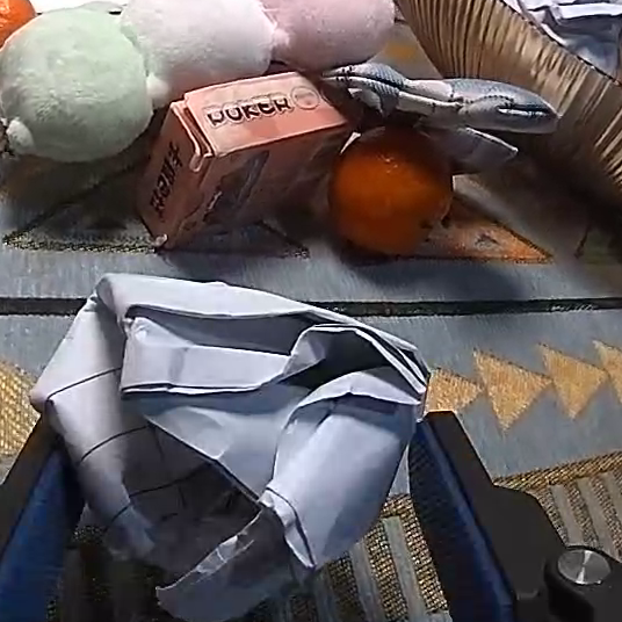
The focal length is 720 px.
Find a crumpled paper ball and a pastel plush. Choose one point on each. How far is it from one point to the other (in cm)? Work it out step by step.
Crumpled paper ball: at (240, 429), depth: about 9.5 cm
Pastel plush: at (181, 35), depth: about 18.5 cm
Gap in the image plane: about 8.3 cm
Depth gap = 18.5 - 9.5 = 9.0 cm
Distance = sqrt(gap in the image plane^2 + depth gap^2) = sqrt(8.3^2 + 9.0^2) = 12.2 cm
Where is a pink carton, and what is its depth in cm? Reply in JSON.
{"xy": [240, 152], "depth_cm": 17.6}
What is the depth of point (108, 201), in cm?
20.6
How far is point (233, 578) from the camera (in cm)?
9.5
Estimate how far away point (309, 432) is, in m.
0.096
